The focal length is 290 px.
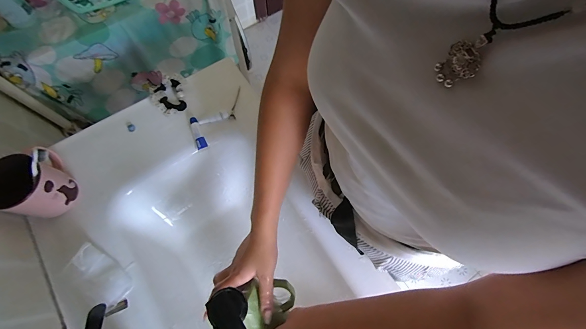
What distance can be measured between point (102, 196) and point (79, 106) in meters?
0.432

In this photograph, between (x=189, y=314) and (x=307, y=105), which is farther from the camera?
(x=189, y=314)

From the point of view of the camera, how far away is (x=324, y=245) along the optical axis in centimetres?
54.6

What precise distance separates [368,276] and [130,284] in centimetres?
40.7

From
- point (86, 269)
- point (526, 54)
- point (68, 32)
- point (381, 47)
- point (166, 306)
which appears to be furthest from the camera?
point (68, 32)

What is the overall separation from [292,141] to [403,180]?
228 millimetres

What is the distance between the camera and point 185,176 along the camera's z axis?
61.2cm

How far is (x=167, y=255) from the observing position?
602 mm

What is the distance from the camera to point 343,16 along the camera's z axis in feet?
0.631

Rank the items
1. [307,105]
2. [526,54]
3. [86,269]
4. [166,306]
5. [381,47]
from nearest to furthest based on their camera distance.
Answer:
1. [526,54]
2. [381,47]
3. [307,105]
4. [86,269]
5. [166,306]

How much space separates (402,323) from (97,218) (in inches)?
20.85

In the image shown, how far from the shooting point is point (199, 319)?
22.21 inches

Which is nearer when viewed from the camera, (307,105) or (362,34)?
(362,34)

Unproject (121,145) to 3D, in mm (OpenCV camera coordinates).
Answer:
(-342, -39, 594)

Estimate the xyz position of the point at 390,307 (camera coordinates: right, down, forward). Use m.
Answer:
(0.112, 0.164, 0.335)

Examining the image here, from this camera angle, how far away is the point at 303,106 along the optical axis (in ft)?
1.293

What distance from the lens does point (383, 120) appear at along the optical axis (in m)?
0.191

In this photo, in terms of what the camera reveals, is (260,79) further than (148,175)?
Yes

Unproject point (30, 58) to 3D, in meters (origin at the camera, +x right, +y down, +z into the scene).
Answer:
(-0.604, -0.246, 0.690)

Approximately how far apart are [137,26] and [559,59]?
2.872 ft

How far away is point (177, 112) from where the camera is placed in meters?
0.607

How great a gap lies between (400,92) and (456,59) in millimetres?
36

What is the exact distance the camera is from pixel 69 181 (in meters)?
0.530
